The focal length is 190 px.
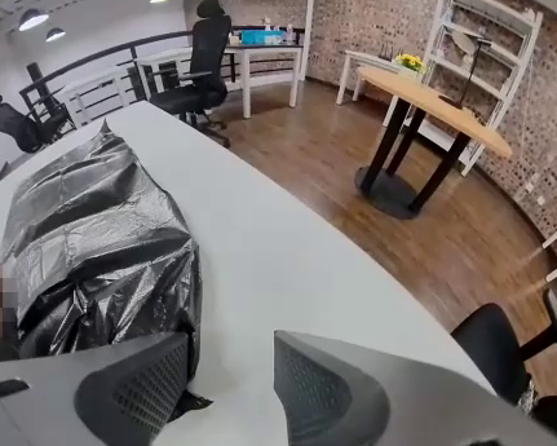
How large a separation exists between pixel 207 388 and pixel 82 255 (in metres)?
0.151

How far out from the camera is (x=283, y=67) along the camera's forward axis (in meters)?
3.216

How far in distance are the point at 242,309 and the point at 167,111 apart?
4.952ft

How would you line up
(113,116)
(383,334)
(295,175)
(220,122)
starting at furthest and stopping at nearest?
(220,122)
(295,175)
(113,116)
(383,334)

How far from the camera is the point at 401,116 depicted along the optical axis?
964 mm

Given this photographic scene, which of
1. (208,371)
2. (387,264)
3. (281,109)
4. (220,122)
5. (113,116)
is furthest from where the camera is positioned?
(281,109)

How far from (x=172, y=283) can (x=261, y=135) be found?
6.282 feet

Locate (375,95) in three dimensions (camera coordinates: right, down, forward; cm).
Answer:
(161.3, -201.0, 278.2)

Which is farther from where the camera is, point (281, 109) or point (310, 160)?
point (281, 109)

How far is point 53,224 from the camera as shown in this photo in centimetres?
12.6

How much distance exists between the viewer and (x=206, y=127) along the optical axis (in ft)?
5.408

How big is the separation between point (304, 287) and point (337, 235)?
0.059m

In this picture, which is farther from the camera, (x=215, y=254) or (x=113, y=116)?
(x=113, y=116)

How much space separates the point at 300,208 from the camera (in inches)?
7.15

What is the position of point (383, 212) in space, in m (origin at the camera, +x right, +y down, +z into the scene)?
(0.729, -0.075, 1.332)

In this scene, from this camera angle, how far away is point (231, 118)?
6.644ft

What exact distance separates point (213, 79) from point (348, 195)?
1272mm

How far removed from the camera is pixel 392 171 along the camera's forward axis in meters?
1.543

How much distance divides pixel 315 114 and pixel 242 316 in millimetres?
2604

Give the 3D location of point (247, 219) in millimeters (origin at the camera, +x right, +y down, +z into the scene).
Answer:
(-26, -3, 164)

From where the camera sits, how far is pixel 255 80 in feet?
9.508

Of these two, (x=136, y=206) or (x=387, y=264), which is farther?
(x=387, y=264)

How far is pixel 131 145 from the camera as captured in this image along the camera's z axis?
0.232 m
